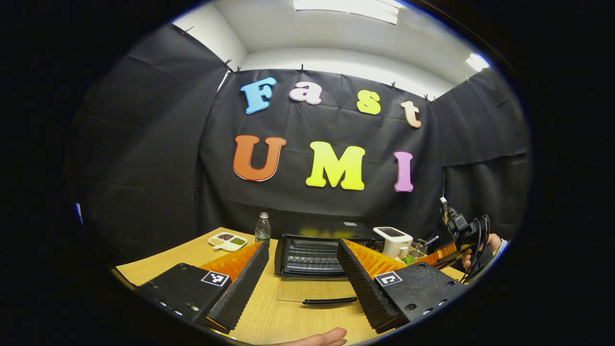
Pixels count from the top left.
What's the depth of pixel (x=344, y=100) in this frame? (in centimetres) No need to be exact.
roughly 95 centimetres
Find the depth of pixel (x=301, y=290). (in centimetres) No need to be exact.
roughly 34 centimetres
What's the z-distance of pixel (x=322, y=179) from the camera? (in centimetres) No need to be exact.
roughly 89 centimetres
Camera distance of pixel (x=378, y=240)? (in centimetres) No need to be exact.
roughly 40 centimetres
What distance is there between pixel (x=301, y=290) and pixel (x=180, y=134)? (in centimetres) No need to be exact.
roughly 103 centimetres
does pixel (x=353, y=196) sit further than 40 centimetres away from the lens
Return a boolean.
true
